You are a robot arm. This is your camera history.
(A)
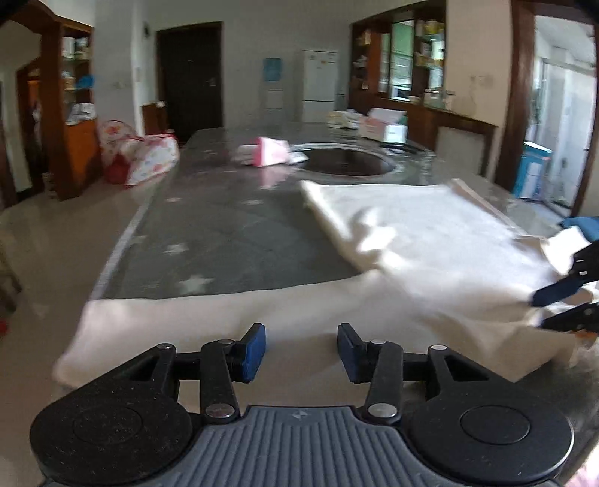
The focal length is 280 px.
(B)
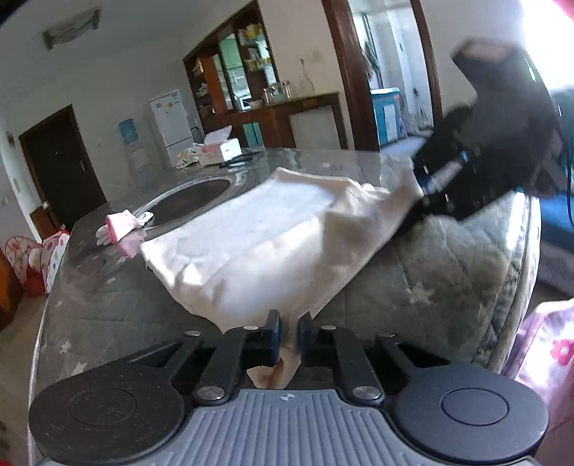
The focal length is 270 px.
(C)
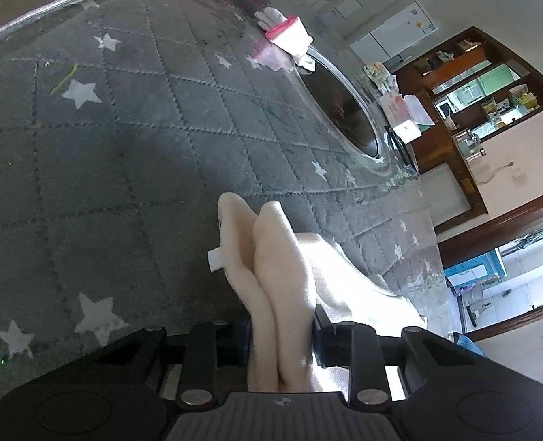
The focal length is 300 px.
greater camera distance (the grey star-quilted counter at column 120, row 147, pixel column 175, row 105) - pixel column 175, row 105
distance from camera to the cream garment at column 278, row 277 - 5.0 inches
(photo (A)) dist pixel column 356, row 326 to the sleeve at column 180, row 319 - 4.8 inches
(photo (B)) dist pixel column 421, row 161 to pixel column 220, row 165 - 26.1 inches
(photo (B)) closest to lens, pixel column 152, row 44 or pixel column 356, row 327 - pixel column 356, row 327
